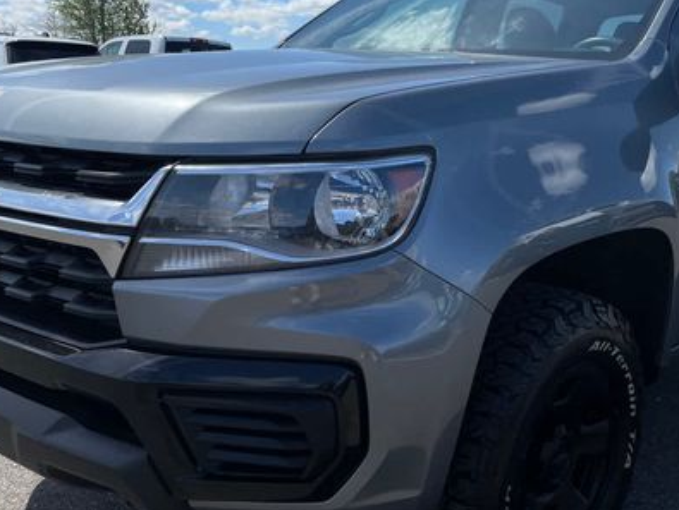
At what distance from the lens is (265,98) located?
187 centimetres

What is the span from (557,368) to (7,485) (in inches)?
76.2

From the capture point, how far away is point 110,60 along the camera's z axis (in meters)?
2.56

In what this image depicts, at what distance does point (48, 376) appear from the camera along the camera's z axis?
1880 millimetres

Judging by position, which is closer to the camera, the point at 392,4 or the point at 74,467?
the point at 74,467

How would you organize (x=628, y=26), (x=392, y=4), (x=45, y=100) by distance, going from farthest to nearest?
(x=392, y=4), (x=628, y=26), (x=45, y=100)

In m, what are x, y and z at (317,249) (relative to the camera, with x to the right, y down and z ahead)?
(-0.04, -0.01, 1.72)

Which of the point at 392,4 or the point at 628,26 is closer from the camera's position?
the point at 628,26

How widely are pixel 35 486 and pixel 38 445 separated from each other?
3.91 feet

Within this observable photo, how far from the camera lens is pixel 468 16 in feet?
10.1

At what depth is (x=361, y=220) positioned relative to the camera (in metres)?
1.73

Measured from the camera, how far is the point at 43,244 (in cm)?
199

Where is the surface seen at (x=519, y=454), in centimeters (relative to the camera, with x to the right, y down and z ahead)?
(40, 45, 199)

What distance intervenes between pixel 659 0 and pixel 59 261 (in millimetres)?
1900

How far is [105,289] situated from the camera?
184cm

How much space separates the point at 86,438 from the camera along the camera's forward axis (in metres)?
1.88

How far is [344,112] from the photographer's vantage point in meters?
1.77

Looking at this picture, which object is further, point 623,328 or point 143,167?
point 623,328

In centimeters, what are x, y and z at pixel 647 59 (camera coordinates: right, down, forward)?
(86, -55, 245)

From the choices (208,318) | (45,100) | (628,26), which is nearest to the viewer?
(208,318)

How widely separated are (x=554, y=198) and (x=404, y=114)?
1.39 ft

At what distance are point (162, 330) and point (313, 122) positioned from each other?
19.4 inches

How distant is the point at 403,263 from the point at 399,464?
1.34ft
